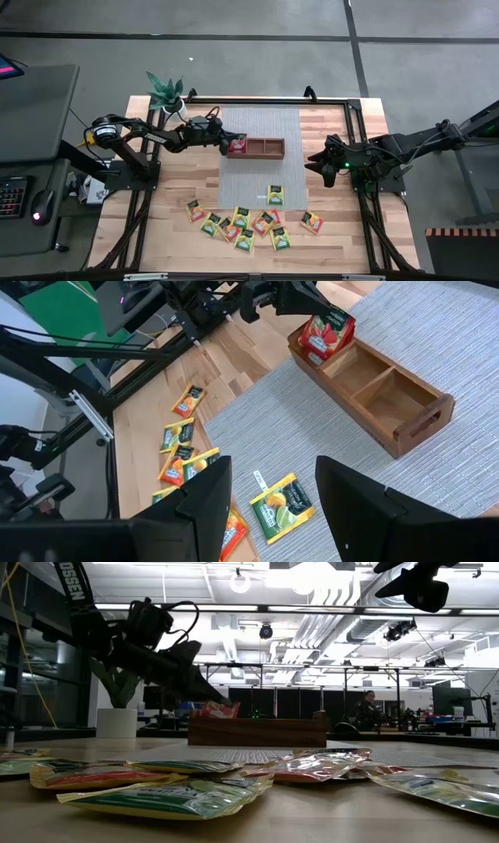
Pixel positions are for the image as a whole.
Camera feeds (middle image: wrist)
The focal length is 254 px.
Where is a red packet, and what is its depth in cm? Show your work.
Pixel: (326, 326)
Endpoints: (310, 319), (345, 343)
Size in pixels = √((345 − 310)² + (343 − 319)²) = 42 px
Real size ≈ 6.6 cm
Depth = focal length × real size ÷ size in pixels = 254 × 6.6 ÷ 42 = 39.9 cm
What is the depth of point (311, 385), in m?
0.43
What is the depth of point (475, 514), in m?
0.25
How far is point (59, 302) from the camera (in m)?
2.80
